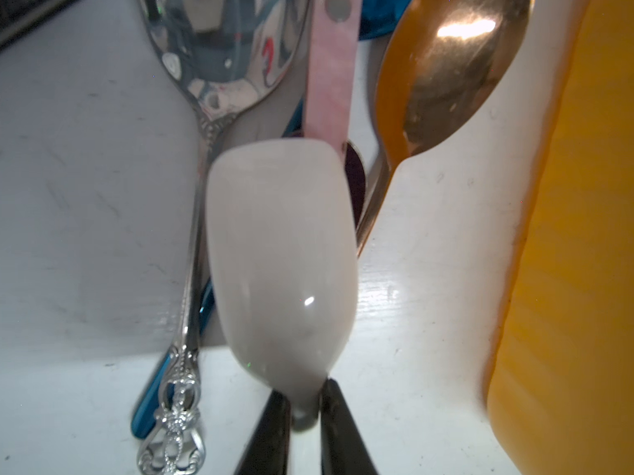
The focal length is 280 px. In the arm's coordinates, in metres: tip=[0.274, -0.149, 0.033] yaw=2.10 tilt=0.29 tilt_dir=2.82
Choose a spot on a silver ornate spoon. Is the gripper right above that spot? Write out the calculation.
Silver ornate spoon: pixel (225, 44)
Going straight down, the gripper lands at: (291, 348)
Gap right in the image ≈ -0.019 m
Gap up in the image ≈ 0.102 m
Image right, in the arm's axes = (cos(yaw), sin(yaw)) = (cos(2.10), sin(2.10)) = (-0.505, 0.863)
Image up, in the arm's axes = (-sin(yaw), cos(yaw)) = (-0.863, -0.505)
Move = gap right * image right + gap up * image up = -0.019 * (-0.505, 0.863) + 0.102 * (-0.863, -0.505) = (-0.078, -0.068) m
Goal = tip + move = (0.274, -0.149) + (-0.078, -0.068) = (0.196, -0.217) m
Length of the move = sqrt((-0.078)^2 + (-0.068)^2) = 0.103 m
Lined up (within 0.02 m)? 0.103 >= 0.02, so no
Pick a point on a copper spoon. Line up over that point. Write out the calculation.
Copper spoon: pixel (440, 79)
Going straight down, the gripper lands at: (291, 348)
Gap right in the image ≈ 0.044 m
Gap up in the image ≈ 0.095 m
Image right, in the arm's axes = (cos(yaw), sin(yaw)) = (cos(2.10), sin(2.10)) = (-0.505, 0.863)
Image up, in the arm's axes = (-sin(yaw), cos(yaw)) = (-0.863, -0.505)
Move = gap right * image right + gap up * image up = 0.044 * (-0.505, 0.863) + 0.095 * (-0.863, -0.505) = (-0.104, -0.010) m
Goal = tip + move = (0.274, -0.149) + (-0.104, -0.010) = (0.170, -0.159) m
Length of the move = sqrt((-0.104)^2 + (-0.010)^2) = 0.104 m
Lined up already (within 0.02 m)? 0.104 >= 0.02, so no
